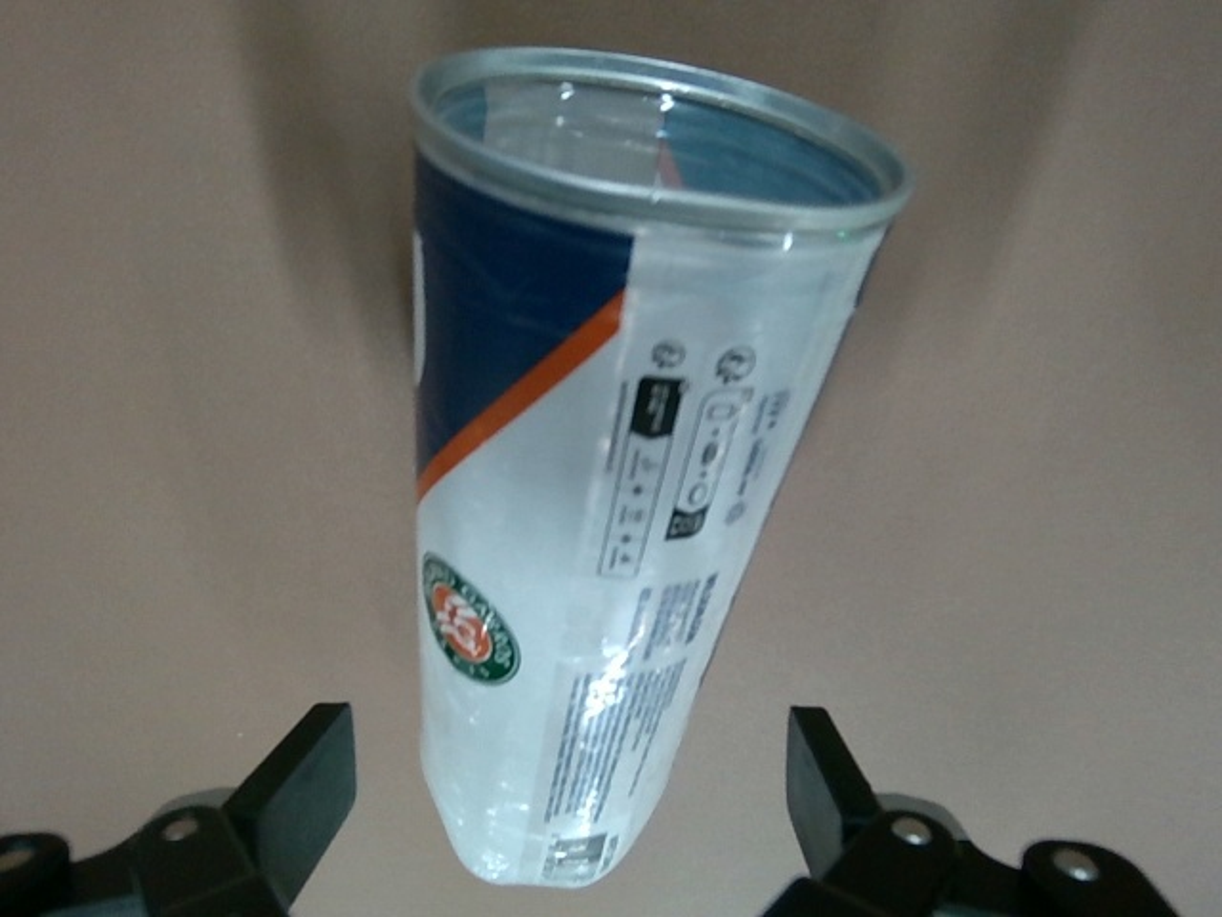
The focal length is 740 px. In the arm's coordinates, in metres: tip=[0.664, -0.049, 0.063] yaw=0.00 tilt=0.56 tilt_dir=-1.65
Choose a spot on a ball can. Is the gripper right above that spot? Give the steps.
Ball can: pixel (611, 478)
Spot straight below the gripper: (570, 746)
Error right in the picture ≈ 0.011 m
Error up in the picture ≈ 0.082 m
Picture right, in the arm's axes = (cos(yaw), sin(yaw)) = (cos(0.00), sin(0.00)) = (1.000, 0.000)
Picture up, in the arm's axes = (-sin(yaw), cos(yaw)) = (0.000, 1.000)
Move = error right * picture right + error up * picture up = 0.011 * (1.000, 0.000) + 0.082 * (0.000, 1.000) = (0.011, 0.082) m
New position = tip + move = (0.664, -0.049) + (0.011, 0.082) = (0.675, 0.033) m
Length of the move = sqrt(0.011^2 + 0.082^2) = 0.083 m
Lined up (within 0.02 m)? 0.083 >= 0.02, so no
